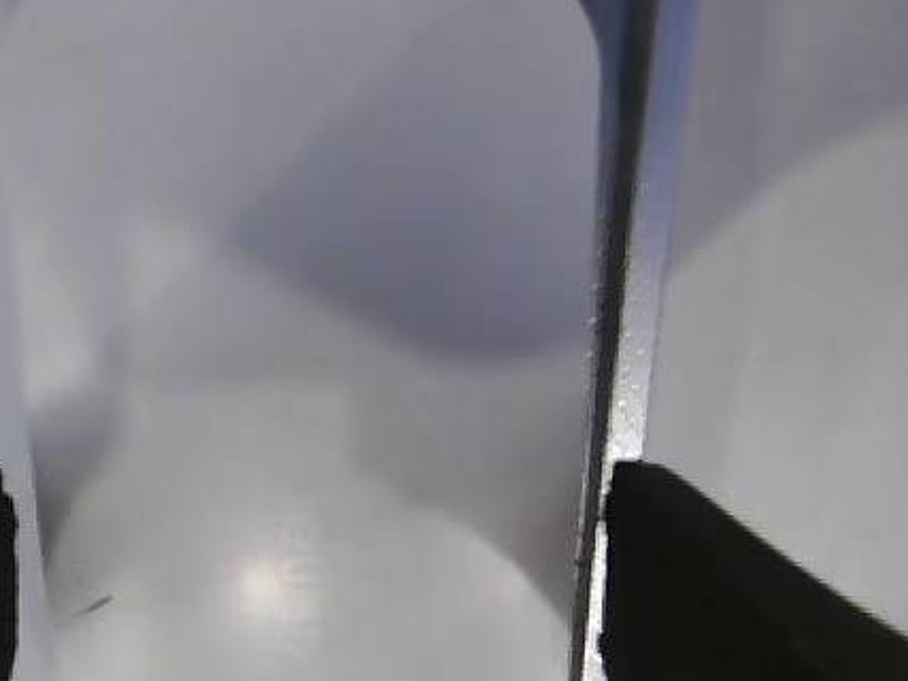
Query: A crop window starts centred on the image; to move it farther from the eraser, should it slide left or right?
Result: right
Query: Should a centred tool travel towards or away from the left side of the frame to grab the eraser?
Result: towards
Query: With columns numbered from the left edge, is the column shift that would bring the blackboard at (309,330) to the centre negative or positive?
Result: positive
